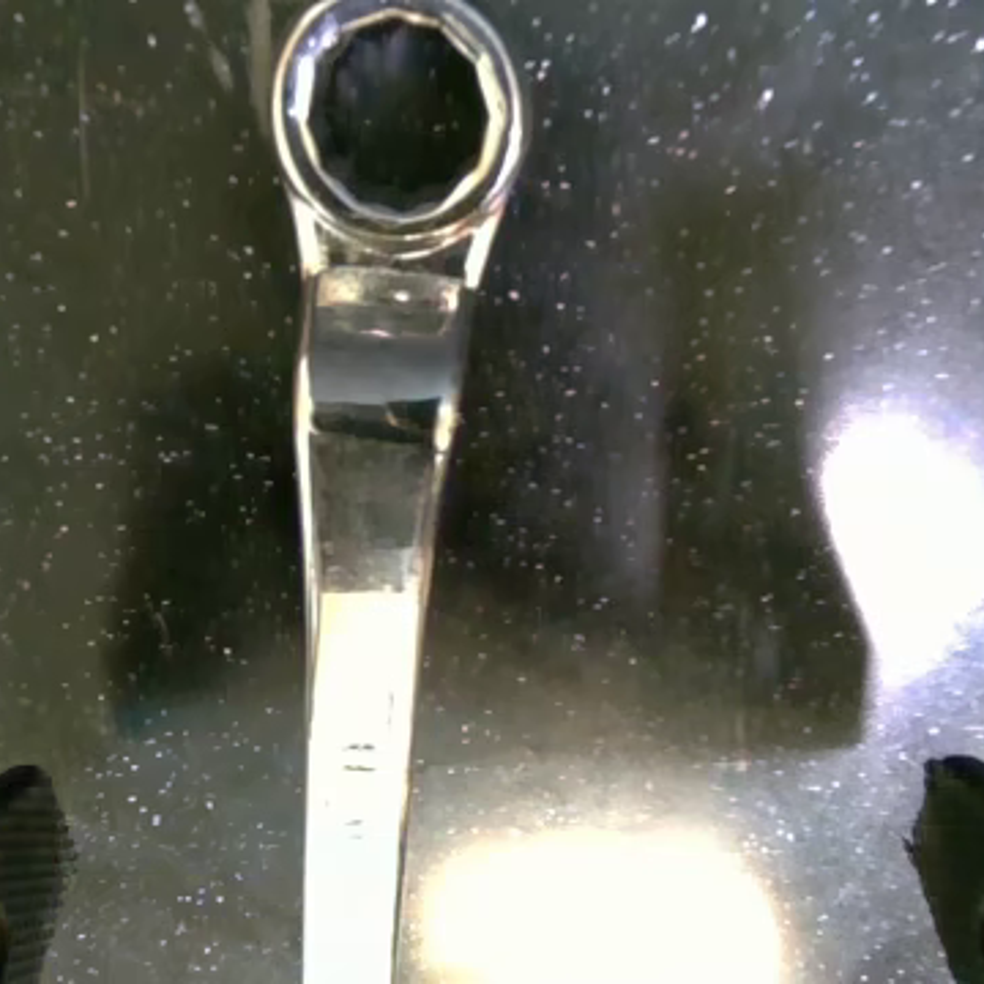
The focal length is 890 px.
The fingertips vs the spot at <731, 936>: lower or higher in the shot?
higher
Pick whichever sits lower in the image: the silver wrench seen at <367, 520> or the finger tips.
the finger tips
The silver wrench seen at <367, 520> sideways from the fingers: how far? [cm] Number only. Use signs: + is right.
-1.1
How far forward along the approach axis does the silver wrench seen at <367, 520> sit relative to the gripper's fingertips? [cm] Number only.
0.7
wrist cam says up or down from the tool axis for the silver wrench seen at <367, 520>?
up
